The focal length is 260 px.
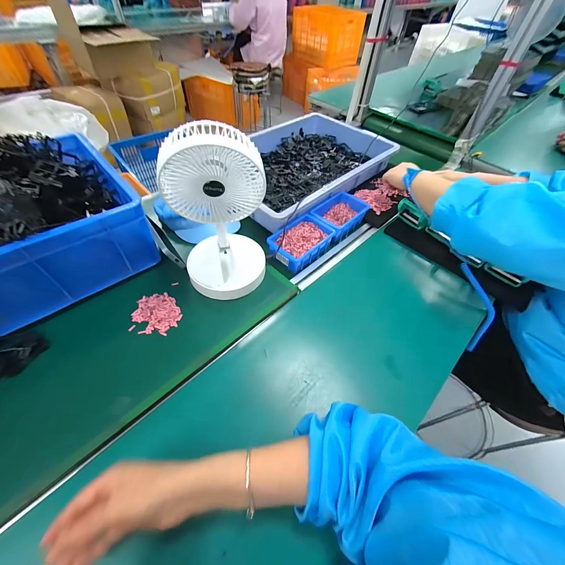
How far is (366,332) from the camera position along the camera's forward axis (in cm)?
51.8

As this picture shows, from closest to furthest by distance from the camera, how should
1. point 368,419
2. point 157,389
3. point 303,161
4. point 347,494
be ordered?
point 347,494 < point 368,419 < point 157,389 < point 303,161

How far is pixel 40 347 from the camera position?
0.435 m

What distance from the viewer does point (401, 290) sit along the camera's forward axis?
60.7cm

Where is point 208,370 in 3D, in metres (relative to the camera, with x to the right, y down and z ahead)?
(-0.123, 0.148, 0.437)

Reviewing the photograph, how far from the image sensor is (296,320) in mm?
527

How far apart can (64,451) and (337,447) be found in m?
0.363

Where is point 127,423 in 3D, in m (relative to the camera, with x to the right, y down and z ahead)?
(-0.224, 0.204, 0.379)

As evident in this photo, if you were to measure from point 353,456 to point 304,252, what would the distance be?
39.6 cm

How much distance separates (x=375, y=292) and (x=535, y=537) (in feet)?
1.447

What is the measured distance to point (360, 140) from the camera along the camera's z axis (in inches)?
39.61

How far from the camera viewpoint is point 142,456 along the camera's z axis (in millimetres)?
352

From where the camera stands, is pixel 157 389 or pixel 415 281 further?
pixel 415 281

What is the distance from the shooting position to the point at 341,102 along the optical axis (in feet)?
4.025

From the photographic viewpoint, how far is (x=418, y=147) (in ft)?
3.836

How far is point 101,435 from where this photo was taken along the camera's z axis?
0.370 metres

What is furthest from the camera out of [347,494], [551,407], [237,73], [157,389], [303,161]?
[237,73]

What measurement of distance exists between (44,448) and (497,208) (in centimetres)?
76.2

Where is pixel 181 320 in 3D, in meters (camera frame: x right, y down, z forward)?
(-0.188, 0.071, 0.488)

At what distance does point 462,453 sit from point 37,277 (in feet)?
4.623

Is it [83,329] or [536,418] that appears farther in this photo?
[536,418]

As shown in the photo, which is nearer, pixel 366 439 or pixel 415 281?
pixel 366 439

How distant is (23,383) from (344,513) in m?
0.493
